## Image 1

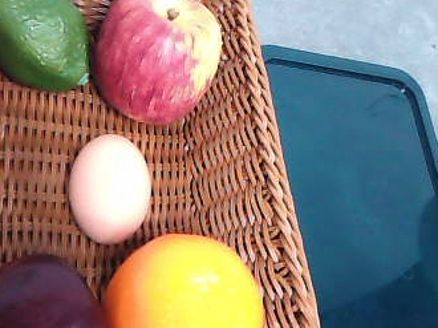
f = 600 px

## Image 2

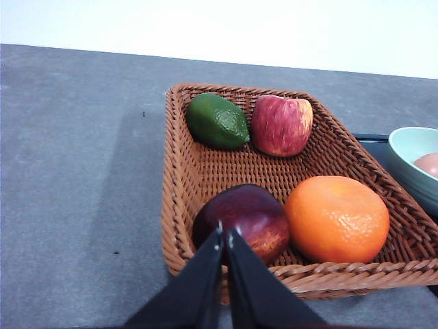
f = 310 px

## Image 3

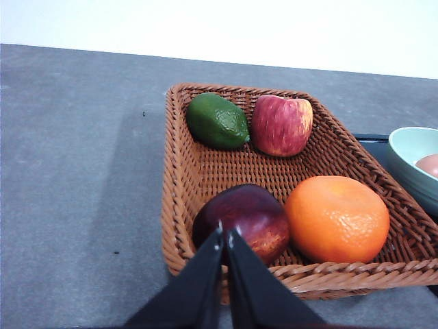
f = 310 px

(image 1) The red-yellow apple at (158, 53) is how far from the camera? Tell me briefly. About 12.8 in.
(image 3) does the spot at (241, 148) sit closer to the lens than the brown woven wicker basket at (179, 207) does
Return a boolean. false
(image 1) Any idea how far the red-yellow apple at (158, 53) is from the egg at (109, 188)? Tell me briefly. About 3.0 in apart.
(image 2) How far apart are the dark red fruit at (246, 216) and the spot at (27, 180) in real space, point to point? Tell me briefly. About 9.2 in.
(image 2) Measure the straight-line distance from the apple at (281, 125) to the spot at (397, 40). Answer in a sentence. The distance is about 22.8 in.
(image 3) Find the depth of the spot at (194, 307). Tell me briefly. Maybe 2.9 in.
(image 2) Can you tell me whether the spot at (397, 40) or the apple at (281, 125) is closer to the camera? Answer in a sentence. It looks like the apple at (281, 125) is nearer.
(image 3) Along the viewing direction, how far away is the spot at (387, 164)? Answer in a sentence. It's roughly 13.5 in from the lens.
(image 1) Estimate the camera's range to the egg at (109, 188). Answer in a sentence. It's 12.0 in away.
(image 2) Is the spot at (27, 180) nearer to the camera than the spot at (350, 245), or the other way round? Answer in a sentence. That would be the spot at (350, 245).
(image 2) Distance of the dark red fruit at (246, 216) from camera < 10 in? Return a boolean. true
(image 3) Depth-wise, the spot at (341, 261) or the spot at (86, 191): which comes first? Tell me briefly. The spot at (341, 261), by the look of it.
